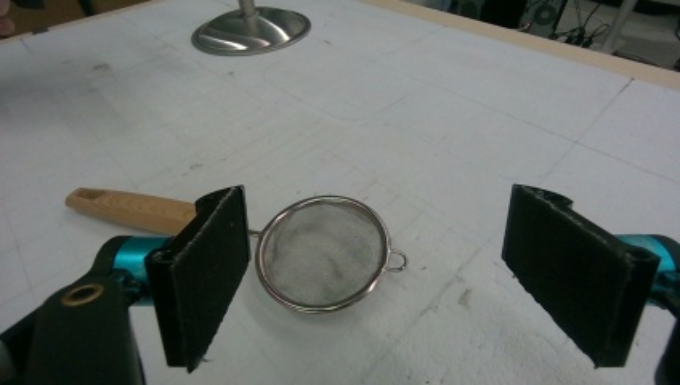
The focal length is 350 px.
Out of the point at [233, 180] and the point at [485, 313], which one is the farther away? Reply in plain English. Out of the point at [233, 180] and the point at [485, 313], the one further from the camera is the point at [233, 180].
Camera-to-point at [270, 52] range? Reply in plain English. The point at [270, 52] appears at a camera distance of 0.389 meters.
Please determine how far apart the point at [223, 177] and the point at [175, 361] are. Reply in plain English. The 3D distance between the point at [223, 177] and the point at [175, 361] comes to 0.187 meters.
